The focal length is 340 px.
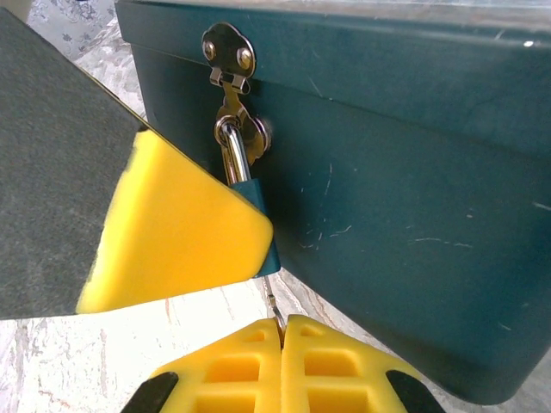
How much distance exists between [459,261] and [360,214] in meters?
0.023

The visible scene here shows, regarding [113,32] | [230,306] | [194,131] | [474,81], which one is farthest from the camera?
[113,32]

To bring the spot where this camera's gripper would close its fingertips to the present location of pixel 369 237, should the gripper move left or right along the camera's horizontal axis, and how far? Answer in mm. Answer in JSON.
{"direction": "right", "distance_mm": 21}

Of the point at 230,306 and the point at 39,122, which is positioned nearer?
the point at 39,122

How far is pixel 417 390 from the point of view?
0.188 feet

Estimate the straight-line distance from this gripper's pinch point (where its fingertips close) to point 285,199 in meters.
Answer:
0.038

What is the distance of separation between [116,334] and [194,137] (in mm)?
172

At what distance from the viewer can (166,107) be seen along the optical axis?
132 millimetres

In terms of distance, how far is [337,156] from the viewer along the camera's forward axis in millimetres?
77

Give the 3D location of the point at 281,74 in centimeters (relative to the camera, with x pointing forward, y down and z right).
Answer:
(7.7, -3.0, 0.1)

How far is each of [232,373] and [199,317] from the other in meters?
0.141

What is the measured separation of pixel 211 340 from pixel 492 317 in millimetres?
161

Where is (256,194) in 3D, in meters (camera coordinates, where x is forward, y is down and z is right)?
(0.087, -0.003, -0.005)

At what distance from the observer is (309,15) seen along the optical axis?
0.066m

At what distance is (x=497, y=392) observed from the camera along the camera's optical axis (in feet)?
0.248

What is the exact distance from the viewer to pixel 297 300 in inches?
7.19

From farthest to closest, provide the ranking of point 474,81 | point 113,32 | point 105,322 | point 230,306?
point 113,32
point 105,322
point 230,306
point 474,81

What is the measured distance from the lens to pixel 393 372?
0.205 ft

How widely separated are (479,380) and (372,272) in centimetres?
3.3

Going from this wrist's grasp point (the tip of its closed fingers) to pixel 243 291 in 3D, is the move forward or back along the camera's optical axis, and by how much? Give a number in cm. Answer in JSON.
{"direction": "forward", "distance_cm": 10.7}

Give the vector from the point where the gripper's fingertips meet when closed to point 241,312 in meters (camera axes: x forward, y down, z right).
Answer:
(0.101, 0.026, -0.021)

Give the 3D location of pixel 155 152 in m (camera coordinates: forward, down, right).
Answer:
(0.060, -0.010, -0.022)

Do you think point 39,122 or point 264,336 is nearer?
point 39,122

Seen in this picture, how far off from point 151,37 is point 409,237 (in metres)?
0.106

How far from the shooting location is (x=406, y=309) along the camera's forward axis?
79 mm

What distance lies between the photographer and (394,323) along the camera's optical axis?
3.30 inches

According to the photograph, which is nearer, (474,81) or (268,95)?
(474,81)
